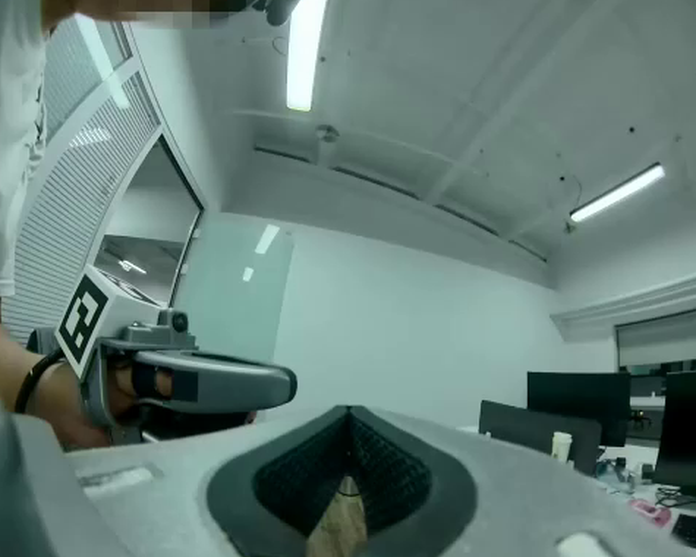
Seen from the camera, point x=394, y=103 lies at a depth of 1979 millimeters.
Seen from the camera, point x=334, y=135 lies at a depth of 1708 millimeters.
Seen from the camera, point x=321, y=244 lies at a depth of 2373 millimeters.
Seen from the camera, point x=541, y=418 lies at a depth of 810 millimeters.
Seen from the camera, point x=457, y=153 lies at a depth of 2265 millimeters.
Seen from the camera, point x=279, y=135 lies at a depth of 2674 millimeters.
